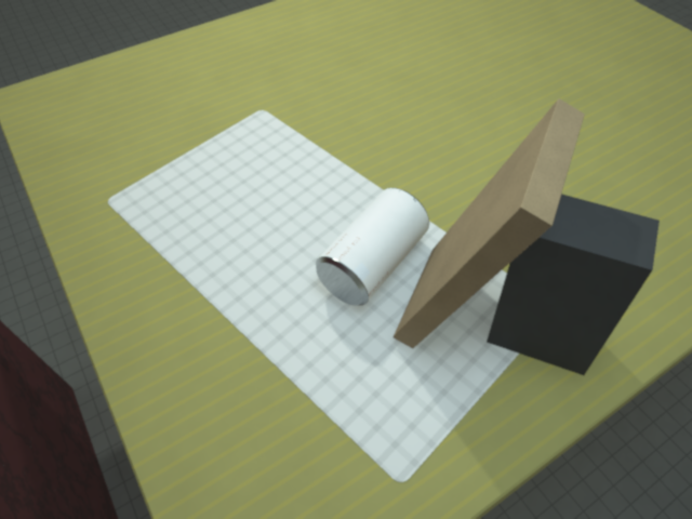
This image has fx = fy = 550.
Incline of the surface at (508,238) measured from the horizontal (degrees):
90
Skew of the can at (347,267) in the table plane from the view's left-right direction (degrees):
53
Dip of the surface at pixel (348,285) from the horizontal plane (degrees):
90
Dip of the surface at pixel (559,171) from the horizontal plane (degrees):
21
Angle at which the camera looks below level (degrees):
52
